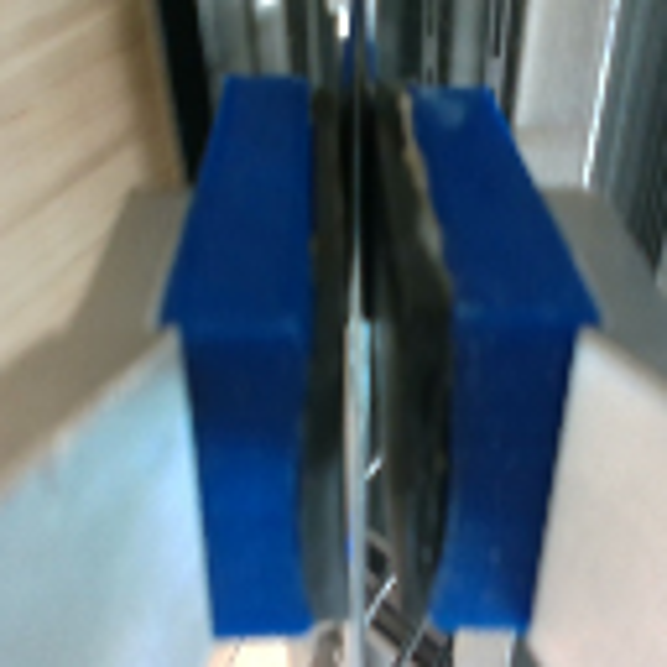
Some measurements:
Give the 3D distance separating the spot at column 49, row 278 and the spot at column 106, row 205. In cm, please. 2
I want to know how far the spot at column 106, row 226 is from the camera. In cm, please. 16
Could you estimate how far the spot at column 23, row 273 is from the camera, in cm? 15
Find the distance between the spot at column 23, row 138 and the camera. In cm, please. 14
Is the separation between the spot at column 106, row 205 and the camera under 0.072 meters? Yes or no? no
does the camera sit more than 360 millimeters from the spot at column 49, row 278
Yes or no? no
